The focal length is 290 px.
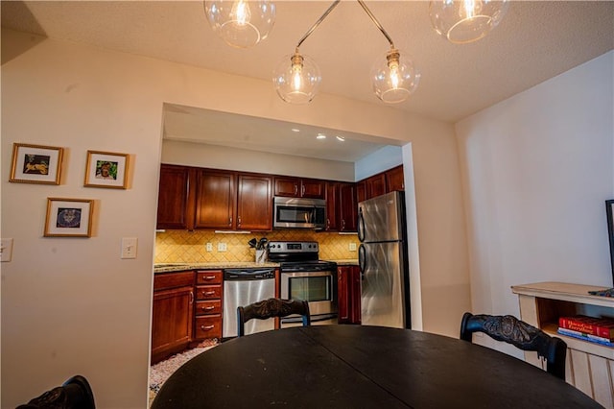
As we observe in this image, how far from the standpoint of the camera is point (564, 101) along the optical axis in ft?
7.30

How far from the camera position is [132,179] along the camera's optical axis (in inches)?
74.5

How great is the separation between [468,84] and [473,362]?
87.5 inches

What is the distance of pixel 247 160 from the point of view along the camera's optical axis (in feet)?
13.5

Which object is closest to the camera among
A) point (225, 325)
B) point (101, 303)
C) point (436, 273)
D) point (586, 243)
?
point (101, 303)

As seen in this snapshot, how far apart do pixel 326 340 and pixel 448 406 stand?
59 cm

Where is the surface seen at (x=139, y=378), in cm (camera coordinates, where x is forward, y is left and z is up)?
(178, 104, -108)

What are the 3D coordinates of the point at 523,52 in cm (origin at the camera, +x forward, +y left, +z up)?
(199, -150, 105)

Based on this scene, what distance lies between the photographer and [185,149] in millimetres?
3775

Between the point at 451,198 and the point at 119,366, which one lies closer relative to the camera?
the point at 119,366

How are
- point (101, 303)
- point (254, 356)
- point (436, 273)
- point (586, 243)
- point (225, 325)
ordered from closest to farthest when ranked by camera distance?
point (254, 356) < point (101, 303) < point (586, 243) < point (436, 273) < point (225, 325)

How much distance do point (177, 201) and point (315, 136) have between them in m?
1.88

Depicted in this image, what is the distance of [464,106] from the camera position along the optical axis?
2.76m

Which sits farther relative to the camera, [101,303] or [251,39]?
[101,303]

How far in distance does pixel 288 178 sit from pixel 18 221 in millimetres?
2924

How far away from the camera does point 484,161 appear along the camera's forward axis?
2.81 metres

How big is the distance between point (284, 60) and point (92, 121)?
4.40ft

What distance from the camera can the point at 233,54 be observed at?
2.00 metres

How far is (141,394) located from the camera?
1767mm

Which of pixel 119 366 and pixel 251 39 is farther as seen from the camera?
pixel 119 366

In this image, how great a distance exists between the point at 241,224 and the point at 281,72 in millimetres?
2663

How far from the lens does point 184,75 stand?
210cm

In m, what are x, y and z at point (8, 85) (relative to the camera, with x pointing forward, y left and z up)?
(1.70, 1.77, 0.70)
